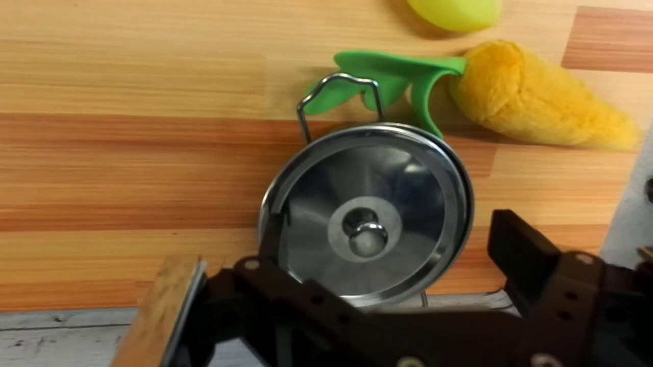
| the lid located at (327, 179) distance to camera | 170 mm |
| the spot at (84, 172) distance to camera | 184 mm |
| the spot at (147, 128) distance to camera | 180 mm |
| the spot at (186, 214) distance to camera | 200 mm |
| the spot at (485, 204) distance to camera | 221 mm |
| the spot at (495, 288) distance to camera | 245 mm |
